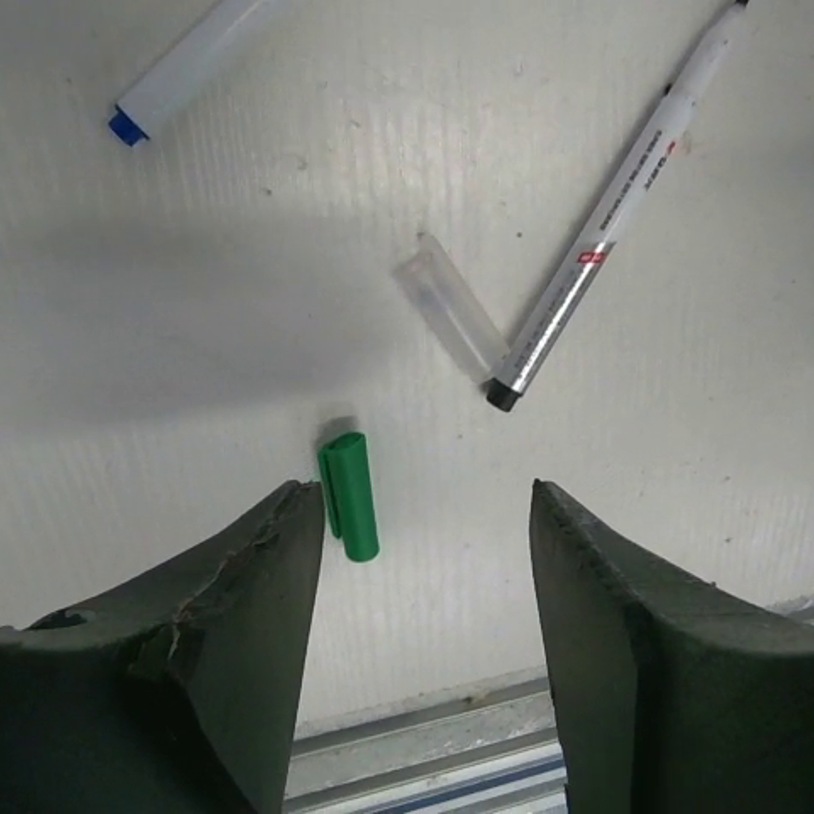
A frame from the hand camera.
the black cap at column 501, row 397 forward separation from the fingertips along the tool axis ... 0.051 meters
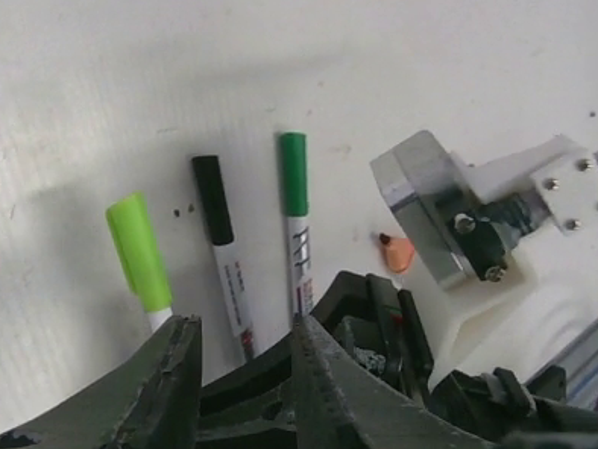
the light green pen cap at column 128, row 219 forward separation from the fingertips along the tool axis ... 0.054 meters
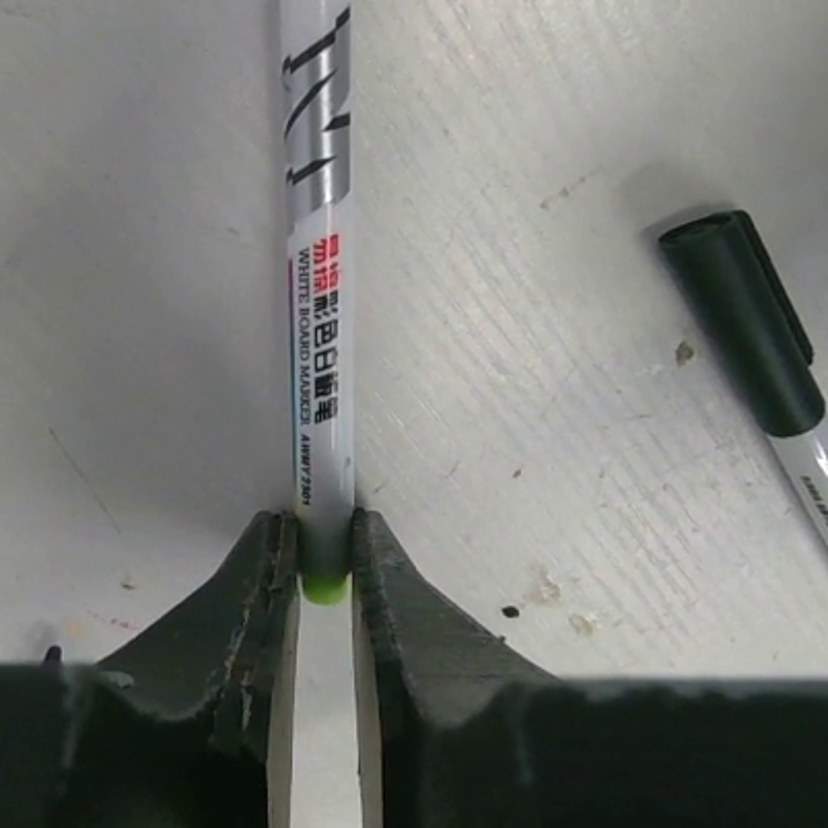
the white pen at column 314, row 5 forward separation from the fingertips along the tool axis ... 0.033 meters
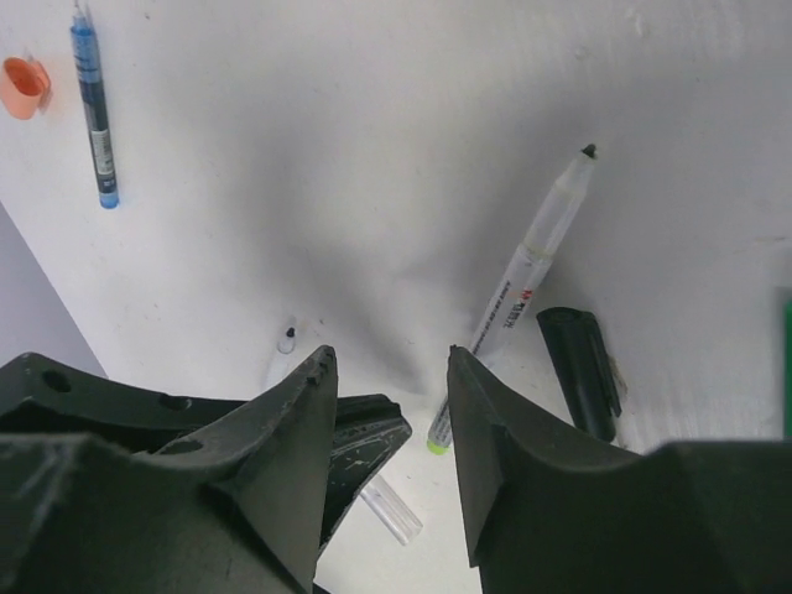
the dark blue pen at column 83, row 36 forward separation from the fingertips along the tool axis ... 0.158 meters
